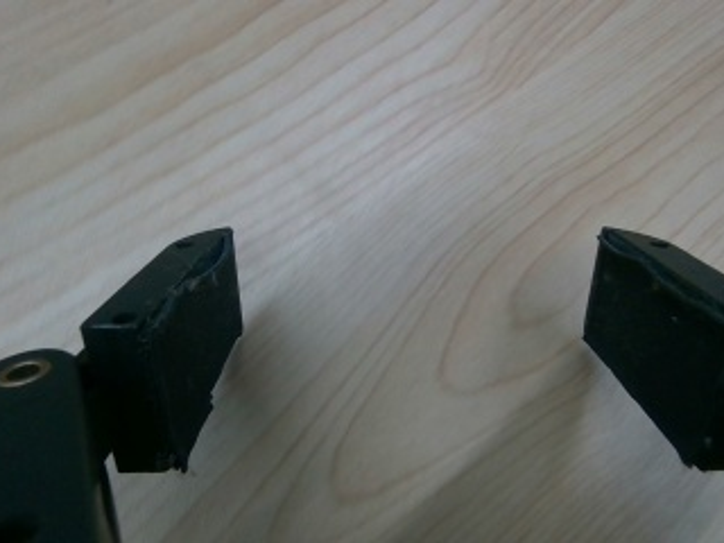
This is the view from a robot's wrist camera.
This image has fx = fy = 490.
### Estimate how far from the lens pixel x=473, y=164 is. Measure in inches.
I'd estimate 4.9 inches.

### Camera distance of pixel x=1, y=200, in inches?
It's about 5.1 inches away.

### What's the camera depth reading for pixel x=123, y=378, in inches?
Somewhere near 2.7 inches.

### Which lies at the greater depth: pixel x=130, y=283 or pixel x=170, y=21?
Pixel x=170, y=21 is further away.

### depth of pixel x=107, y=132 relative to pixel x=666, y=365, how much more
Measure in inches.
By about 2.3 inches.

